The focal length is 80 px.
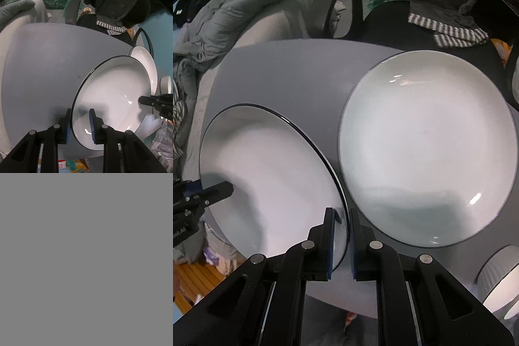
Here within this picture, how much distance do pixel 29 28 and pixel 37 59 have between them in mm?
102

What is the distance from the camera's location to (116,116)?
5.68 inches

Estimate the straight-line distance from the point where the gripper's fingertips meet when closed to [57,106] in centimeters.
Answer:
5.5

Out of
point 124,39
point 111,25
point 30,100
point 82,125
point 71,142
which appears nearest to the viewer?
point 82,125

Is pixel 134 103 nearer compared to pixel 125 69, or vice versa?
pixel 125 69

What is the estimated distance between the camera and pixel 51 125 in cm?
14.9

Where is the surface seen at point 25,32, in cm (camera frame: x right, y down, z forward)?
(-14.5, -13.9, 12.5)

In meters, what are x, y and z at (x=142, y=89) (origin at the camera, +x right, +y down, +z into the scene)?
(0.118, 0.006, 0.143)

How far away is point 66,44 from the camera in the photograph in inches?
6.29

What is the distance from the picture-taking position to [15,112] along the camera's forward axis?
0.399 feet

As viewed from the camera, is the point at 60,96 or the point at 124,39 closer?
the point at 60,96

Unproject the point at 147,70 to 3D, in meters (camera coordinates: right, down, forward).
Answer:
(0.220, -0.058, 0.231)

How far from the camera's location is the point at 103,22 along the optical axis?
0.43 m

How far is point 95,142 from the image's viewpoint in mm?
63

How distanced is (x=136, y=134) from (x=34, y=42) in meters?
0.44

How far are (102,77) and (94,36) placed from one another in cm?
13.3

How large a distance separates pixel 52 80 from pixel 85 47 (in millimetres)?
105

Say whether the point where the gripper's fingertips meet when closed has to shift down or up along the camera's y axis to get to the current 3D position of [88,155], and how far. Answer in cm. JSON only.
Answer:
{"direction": "down", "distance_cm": 16.5}

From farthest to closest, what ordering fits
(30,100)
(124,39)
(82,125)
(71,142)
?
1. (124,39)
2. (71,142)
3. (30,100)
4. (82,125)

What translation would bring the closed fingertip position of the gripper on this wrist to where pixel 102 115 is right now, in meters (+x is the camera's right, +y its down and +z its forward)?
(0.039, 0.008, 0.003)

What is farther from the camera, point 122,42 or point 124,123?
point 122,42

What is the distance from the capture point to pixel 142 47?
0.19 m

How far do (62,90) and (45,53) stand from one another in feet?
0.28

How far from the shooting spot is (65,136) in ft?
0.20

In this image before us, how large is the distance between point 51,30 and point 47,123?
214 mm

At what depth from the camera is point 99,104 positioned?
12.6cm

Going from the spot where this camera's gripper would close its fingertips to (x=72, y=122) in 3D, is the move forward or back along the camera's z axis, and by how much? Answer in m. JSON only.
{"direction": "back", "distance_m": 0.034}
